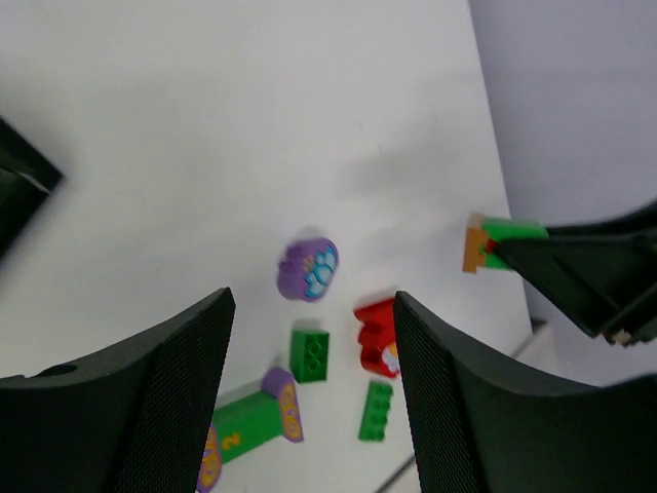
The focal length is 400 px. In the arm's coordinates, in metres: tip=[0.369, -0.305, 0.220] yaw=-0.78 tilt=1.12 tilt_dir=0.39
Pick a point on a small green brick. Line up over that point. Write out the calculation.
Small green brick: pixel (380, 392)
Going straight down, the gripper lands at: (153, 290)
Error right in the picture ≈ 0.250 m
Error up in the picture ≈ -0.114 m
Picture right, in the arm's axes = (cos(yaw), sin(yaw)) = (cos(-0.78), sin(-0.78)) = (0.711, -0.703)
Picture up, in the arm's axes = (-sin(yaw), cos(yaw)) = (0.703, 0.711)
Move = error right × picture right + error up × picture up = 0.250 × (0.711, -0.703) + (-0.114) × (0.703, 0.711) = (0.098, -0.257) m
Target = tip + move = (0.369, -0.305) + (0.098, -0.257) = (0.467, -0.562) m
Length of the move = √(0.098² + (-0.257)²) = 0.275 m
Lined up to begin with (within 0.02 m)? 0.275 ≥ 0.02, so no
